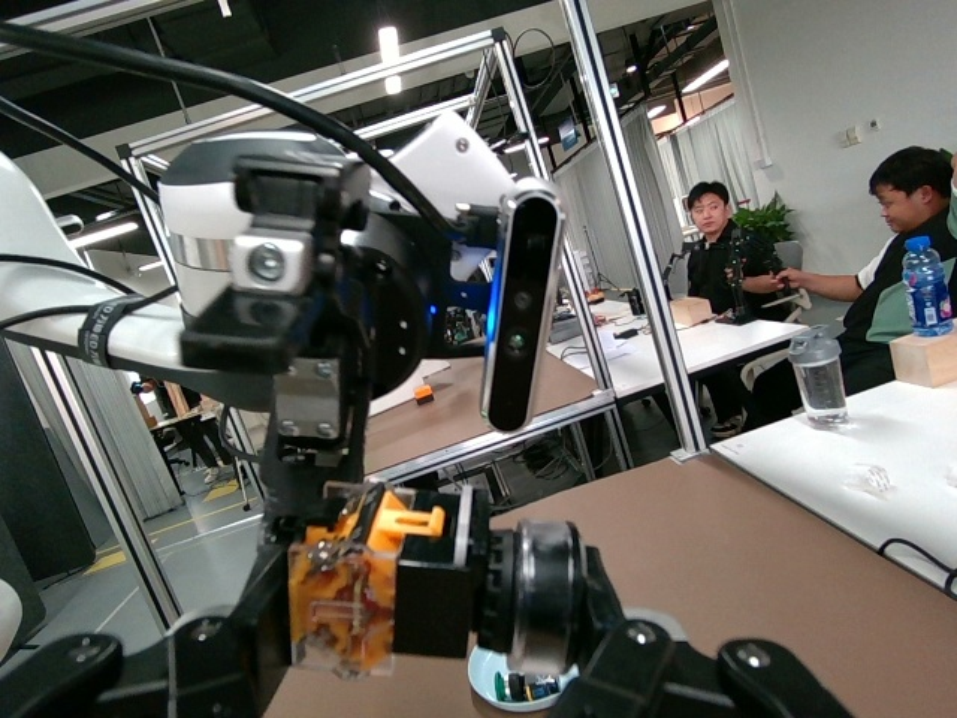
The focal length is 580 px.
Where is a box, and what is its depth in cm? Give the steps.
Position in the image: (924, 359)
Edges: (923, 337), (926, 385)
Apparent size = sqrt((926 - 923)^2 + (385 - 337)^2) = 48 px
Actual size: about 10.1 cm
Distance = focal length * actual size / apparent size = 580 * 10.1 / 48 = 122.0 cm
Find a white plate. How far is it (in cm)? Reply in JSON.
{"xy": [486, 664], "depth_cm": 76.6}
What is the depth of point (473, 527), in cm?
13.1
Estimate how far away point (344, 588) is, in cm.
12.3
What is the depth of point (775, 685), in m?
0.096
